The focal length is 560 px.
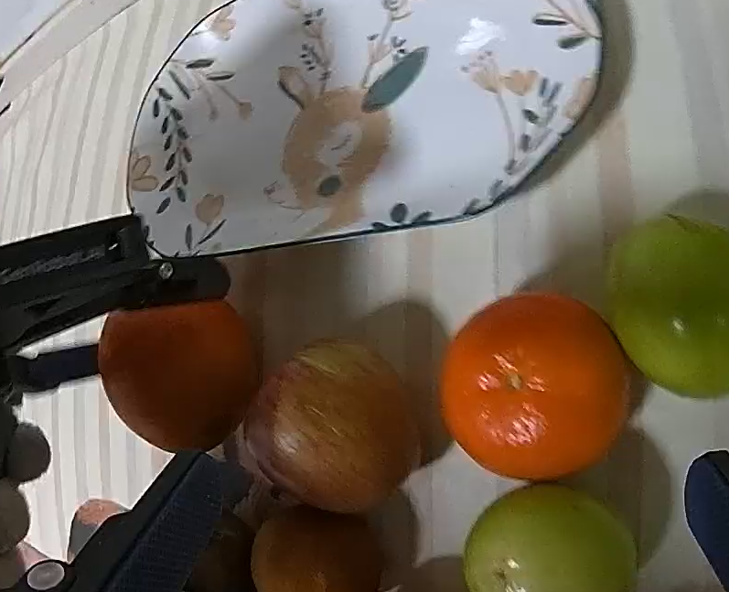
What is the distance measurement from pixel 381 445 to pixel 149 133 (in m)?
0.250

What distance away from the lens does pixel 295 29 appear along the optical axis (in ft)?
0.964

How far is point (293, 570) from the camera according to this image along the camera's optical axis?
200 mm

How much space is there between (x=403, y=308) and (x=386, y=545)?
107mm

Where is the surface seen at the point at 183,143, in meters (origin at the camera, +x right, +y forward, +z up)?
(-0.114, 0.329, 0.093)

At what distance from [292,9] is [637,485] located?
11.59 inches

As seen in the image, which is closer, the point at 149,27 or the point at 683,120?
the point at 683,120

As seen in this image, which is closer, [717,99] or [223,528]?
[717,99]

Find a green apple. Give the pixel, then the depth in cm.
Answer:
[548, 555], 14.7 cm

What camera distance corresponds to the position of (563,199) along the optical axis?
0.213 meters

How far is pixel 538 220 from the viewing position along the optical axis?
0.218 m

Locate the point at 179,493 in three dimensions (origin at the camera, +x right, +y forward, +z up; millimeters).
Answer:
(-36, 98, -36)

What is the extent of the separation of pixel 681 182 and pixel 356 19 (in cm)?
18.4

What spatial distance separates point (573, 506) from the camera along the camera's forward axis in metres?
0.156

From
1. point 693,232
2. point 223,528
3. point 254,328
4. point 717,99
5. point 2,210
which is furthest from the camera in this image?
point 2,210

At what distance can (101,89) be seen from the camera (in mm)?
425

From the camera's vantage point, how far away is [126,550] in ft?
0.266

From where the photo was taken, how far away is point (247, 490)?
282mm

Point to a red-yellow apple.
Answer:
(328,427)
